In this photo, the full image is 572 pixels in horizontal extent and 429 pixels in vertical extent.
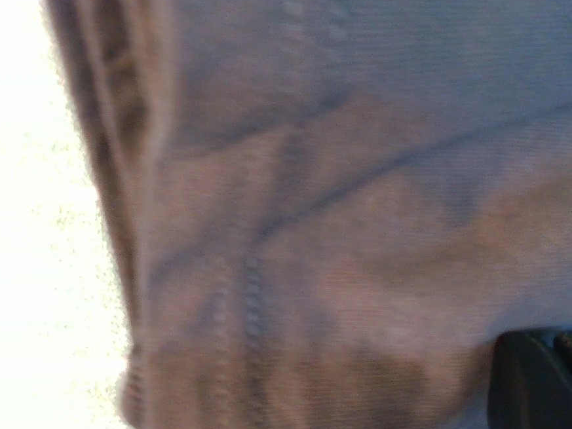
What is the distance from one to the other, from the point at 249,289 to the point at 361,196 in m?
0.03

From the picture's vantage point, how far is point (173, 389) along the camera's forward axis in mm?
122

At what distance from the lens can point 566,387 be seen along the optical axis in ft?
0.30

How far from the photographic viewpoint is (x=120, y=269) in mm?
122

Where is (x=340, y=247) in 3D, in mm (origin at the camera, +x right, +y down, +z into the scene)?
(10, 6, 112)

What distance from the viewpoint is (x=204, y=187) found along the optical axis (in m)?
0.11

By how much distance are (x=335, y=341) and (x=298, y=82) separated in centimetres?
4.9

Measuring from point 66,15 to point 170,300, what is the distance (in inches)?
2.20

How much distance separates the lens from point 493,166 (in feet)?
0.35

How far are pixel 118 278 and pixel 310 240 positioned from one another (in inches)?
1.61

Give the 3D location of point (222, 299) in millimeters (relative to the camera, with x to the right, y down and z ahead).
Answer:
(-12, 17, 116)

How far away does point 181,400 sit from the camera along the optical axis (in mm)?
122

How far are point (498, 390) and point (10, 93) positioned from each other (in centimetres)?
10.6

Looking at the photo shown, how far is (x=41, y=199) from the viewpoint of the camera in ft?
0.39

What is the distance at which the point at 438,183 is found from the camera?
10.8cm

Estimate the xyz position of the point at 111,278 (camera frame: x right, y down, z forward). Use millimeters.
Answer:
(-36, 13, 123)

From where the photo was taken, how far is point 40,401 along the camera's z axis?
0.13 m

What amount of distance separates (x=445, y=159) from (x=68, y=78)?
0.07 m
